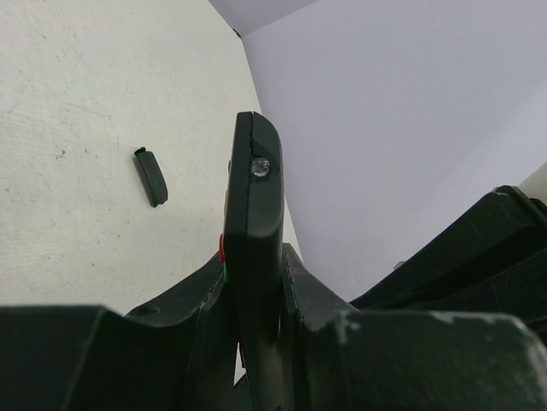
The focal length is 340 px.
camera-nearest of point column 271, row 39 and point column 479, row 269:
Point column 479, row 269.
point column 306, row 297 depth estimate:
3.3 inches.
point column 63, row 187 depth value:
10.2 inches.
foreground pick, point column 199, row 187 vs point column 26, row 337:
Point column 26, row 337.
